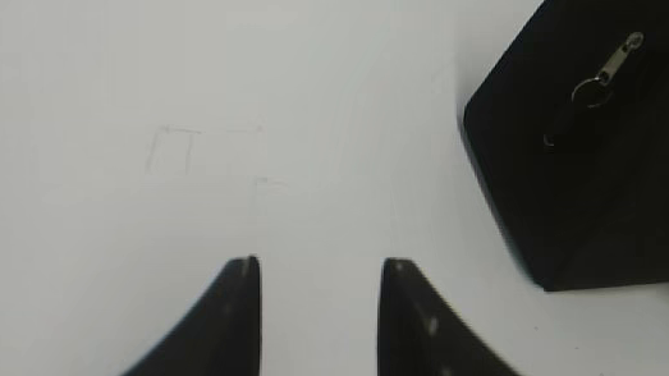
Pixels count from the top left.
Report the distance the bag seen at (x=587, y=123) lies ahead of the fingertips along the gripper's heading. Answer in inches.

Roughly 9.6 inches.

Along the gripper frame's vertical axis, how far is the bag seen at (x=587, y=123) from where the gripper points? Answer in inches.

You'd move 1.9 inches down.

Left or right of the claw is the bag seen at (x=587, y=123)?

The answer is right.

